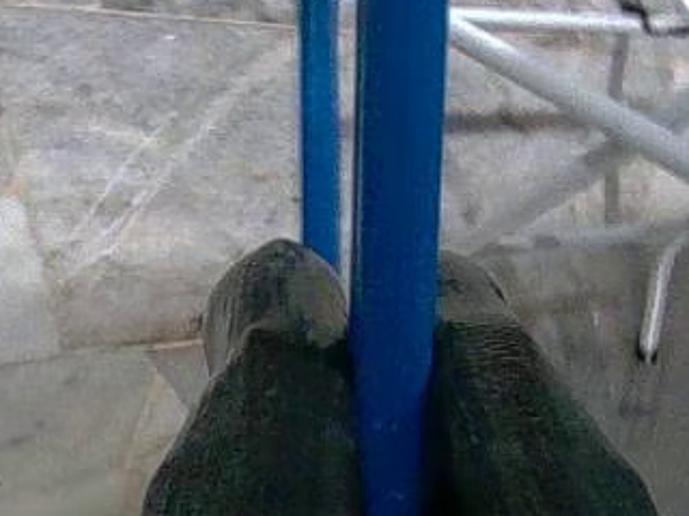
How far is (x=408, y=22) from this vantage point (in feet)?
0.202

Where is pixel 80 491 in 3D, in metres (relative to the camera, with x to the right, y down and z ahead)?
(-0.248, 0.219, 0.804)

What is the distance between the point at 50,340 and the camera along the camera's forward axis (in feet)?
2.537

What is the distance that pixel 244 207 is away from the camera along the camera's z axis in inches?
33.48

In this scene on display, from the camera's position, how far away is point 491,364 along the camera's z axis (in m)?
0.069

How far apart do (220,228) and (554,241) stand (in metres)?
0.422

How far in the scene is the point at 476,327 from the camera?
0.240 ft

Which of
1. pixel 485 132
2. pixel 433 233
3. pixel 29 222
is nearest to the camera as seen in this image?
pixel 433 233

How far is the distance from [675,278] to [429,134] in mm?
1181

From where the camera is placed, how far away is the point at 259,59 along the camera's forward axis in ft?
2.767

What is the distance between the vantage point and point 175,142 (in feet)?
2.655

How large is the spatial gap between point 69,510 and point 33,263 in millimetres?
238

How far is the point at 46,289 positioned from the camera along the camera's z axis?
2.511 feet

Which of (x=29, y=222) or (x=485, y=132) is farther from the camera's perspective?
(x=485, y=132)

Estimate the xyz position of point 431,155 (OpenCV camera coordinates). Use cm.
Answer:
(0.6, -0.8, 6.5)

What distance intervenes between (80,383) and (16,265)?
0.413 feet

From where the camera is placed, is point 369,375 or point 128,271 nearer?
point 369,375

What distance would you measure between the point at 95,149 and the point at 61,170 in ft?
0.120

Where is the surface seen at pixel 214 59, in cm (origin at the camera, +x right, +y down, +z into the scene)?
(-12.4, -18.9, 81.9)

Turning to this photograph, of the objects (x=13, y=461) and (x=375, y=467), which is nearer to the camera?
(x=375, y=467)

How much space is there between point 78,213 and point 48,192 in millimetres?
33

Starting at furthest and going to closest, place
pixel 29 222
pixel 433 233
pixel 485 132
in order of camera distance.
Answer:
1. pixel 485 132
2. pixel 29 222
3. pixel 433 233

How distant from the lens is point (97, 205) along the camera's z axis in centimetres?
77.9
